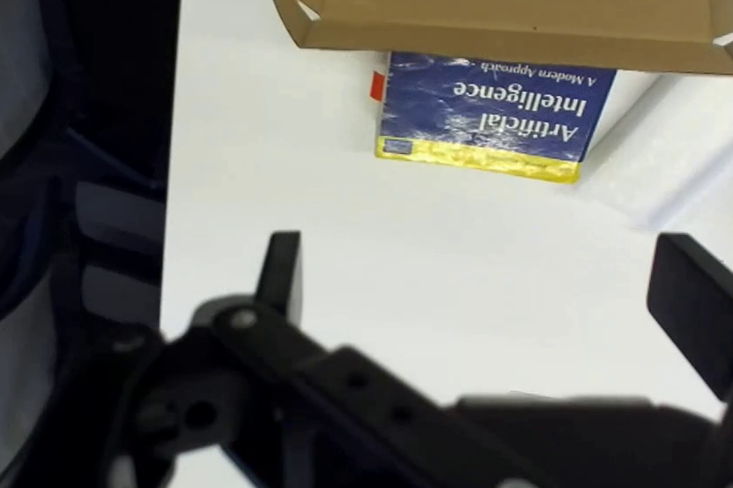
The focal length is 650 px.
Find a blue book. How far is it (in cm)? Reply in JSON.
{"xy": [486, 115], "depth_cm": 55.1}
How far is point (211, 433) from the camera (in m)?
0.115
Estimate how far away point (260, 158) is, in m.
0.655
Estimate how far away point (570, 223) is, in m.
0.653
